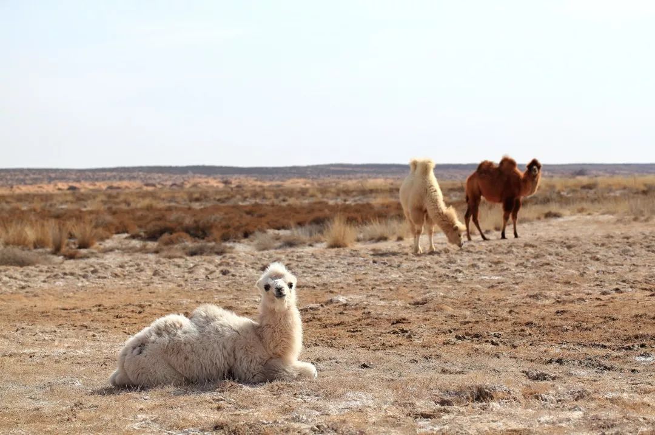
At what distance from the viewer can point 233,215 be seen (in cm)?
2898

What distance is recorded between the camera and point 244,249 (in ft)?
67.5

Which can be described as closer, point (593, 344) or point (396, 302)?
point (593, 344)

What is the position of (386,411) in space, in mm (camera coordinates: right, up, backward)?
(428, -1402, -5824)

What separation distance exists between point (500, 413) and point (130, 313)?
22.2 feet

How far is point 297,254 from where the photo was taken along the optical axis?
16969mm

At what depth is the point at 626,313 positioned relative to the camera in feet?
31.9

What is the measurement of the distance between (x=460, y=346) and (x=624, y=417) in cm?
311

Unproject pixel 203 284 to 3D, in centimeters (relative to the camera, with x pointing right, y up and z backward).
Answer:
(-215, -116, -1398)

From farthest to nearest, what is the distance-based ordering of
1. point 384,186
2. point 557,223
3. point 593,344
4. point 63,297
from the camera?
point 384,186 → point 557,223 → point 63,297 → point 593,344

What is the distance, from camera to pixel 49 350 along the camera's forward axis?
8828 mm

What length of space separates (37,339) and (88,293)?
4119 millimetres

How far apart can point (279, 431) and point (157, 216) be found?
23.6 metres

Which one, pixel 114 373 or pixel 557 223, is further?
pixel 557 223

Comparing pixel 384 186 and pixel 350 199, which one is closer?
pixel 350 199

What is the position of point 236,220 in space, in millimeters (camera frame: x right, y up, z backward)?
(-2915, -88, -25875)

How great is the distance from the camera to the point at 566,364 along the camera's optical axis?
7535 mm

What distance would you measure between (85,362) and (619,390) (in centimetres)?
515

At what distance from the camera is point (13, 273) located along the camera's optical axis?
49.8ft

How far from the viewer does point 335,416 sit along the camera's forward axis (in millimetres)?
5738

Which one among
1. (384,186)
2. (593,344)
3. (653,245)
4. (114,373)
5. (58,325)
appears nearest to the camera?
(114,373)

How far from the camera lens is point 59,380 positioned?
24.2ft

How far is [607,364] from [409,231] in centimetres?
1370
